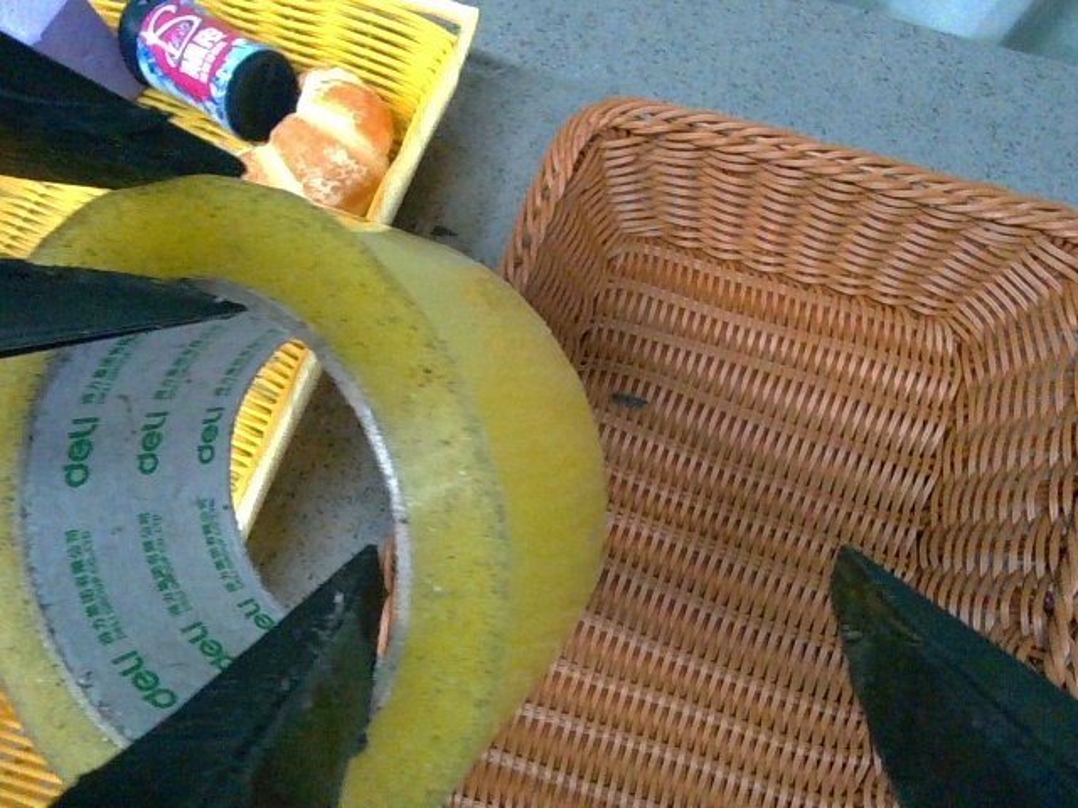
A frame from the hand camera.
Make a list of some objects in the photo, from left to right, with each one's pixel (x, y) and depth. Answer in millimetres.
- purple block: [76, 37]; 327 mm
- brown wicker basket: [789, 349]; 312 mm

